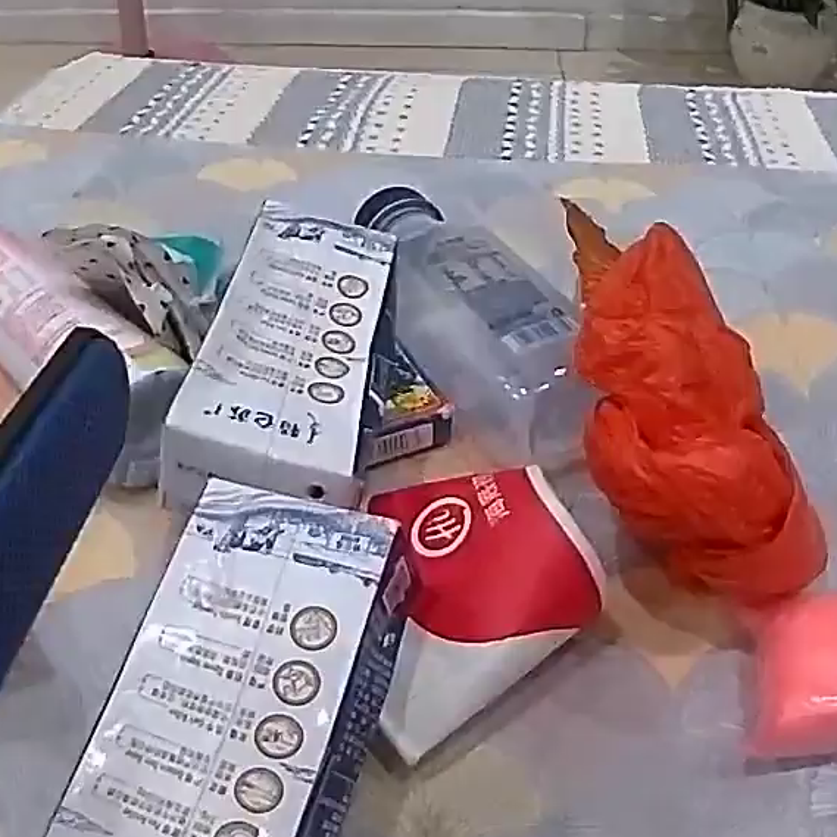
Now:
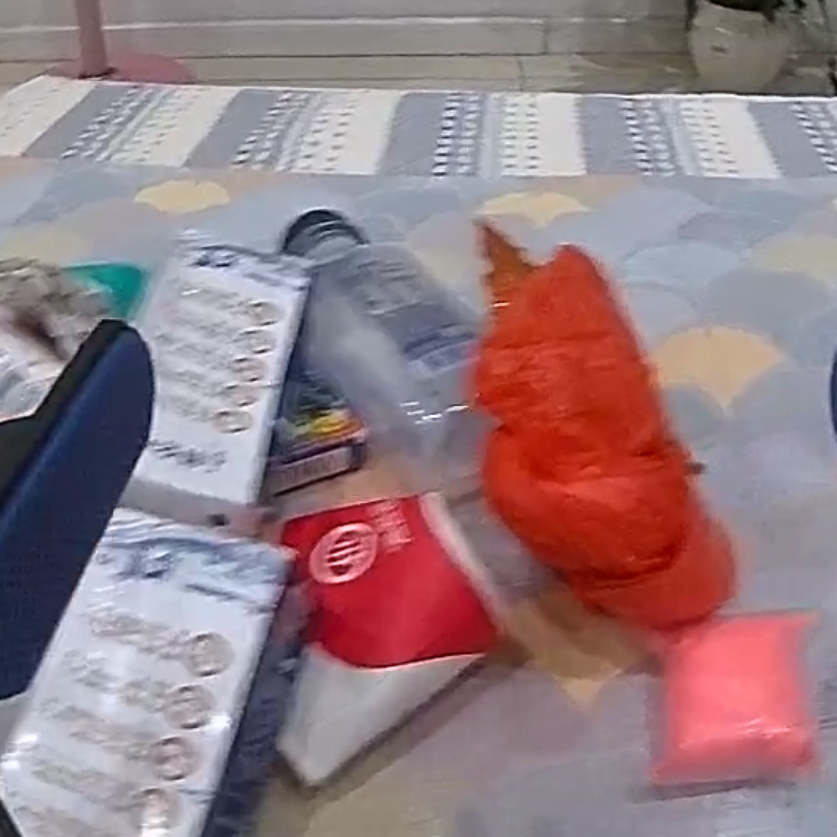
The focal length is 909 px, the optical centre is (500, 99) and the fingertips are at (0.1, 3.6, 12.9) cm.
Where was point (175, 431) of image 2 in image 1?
[270, 402]
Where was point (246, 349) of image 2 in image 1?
[336, 321]
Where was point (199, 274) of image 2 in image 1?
[286, 244]
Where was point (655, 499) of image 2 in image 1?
[762, 469]
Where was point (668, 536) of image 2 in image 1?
[776, 505]
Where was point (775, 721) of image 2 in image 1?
out of view
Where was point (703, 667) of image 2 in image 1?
[796, 642]
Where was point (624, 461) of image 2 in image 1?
[732, 432]
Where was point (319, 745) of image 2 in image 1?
[416, 722]
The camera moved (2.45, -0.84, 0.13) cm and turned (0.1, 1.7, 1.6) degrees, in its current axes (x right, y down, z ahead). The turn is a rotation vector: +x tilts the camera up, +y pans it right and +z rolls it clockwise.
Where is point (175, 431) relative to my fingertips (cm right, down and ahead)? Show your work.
In image 1: (270, 402)
Lens distortion: too large to triangulate
Depth by eye ≈ 24.6 cm
Right of the camera ≈ -9.7 cm
Down from the camera ≈ 9.9 cm
From the fingertips = (right, down, depth) - fingertips = (-9.7, 9.9, 24.6) - (0.1, 3.6, 12.9) = (-9.8, 6.3, 11.7) cm
Would the fingertips close on that exact spot? no
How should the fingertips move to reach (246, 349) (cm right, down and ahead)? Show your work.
In image 1: (336, 321)
Lens distortion: too large to triangulate
Depth by eye ≈ 29.4 cm
Right of the camera ≈ -8.7 cm
Down from the camera ≈ 8.6 cm
From the fingertips = (right, down, depth) - fingertips = (-8.7, 8.6, 29.4) - (0.1, 3.6, 12.9) = (-8.8, 5.0, 16.5) cm
Would the fingertips close on that exact spot? no
